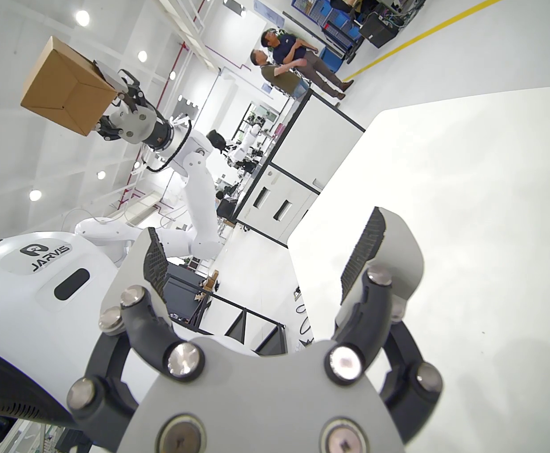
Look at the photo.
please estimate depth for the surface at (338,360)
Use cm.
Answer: 5.8 centimeters
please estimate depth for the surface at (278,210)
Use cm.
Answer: 114.8 centimeters
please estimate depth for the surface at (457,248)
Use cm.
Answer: 30.8 centimeters
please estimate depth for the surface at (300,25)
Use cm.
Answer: 364.6 centimeters
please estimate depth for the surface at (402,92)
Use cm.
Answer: 178.0 centimeters
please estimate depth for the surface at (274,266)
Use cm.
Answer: 261.9 centimeters
